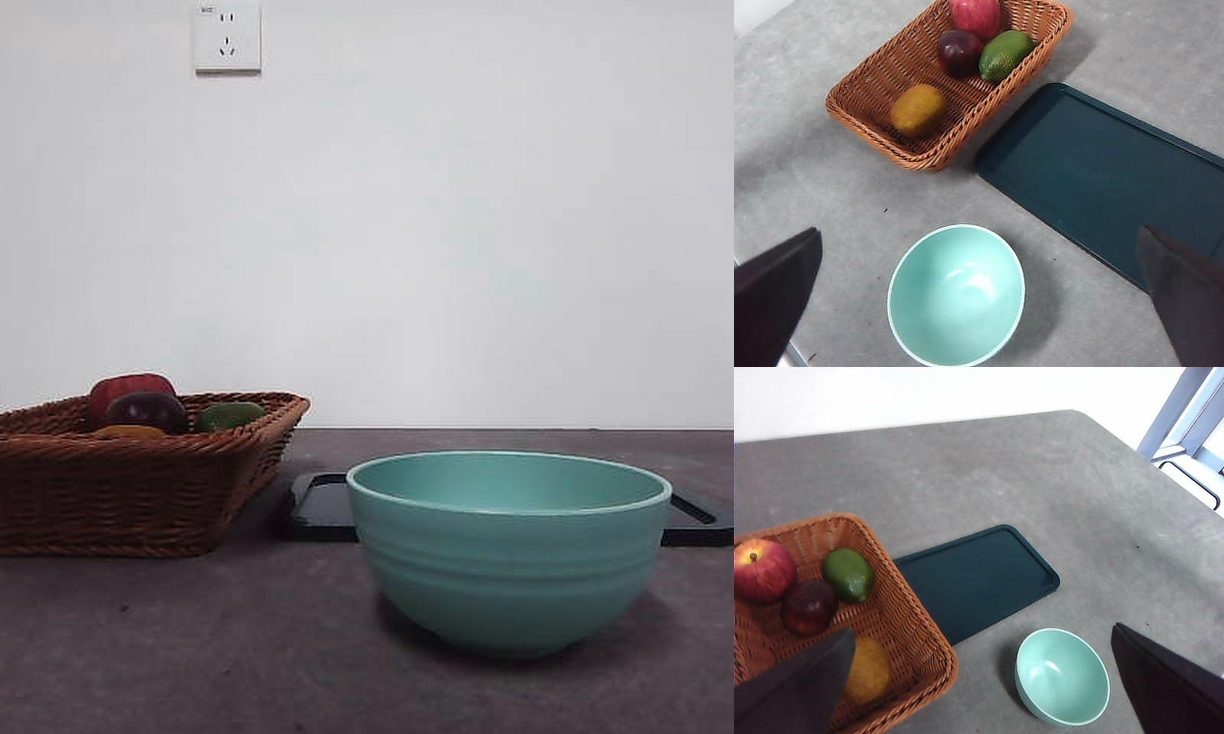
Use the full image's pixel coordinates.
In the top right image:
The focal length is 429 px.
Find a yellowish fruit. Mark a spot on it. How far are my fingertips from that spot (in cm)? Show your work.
Where the fingertips would meet: pixel (982, 239), depth ≈ 12.3 cm
Yellowish fruit: pixel (918, 109), depth ≈ 50.4 cm
Forward = object depth − fingertip depth = 50.4 − 12.3 = 38.1 cm
Right of the fingertips ≈ -7.2 cm
Down from the fingertips ≈ -6.2 cm
Distance = √(forward² + right² + down²) = √(38.1² + (-7.2)² + (-6.2)²) = 39.3 cm
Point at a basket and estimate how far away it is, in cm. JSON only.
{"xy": [871, 94], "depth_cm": 57.4}
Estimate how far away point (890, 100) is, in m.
0.586
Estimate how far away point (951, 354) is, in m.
0.368
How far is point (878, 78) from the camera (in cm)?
57.4
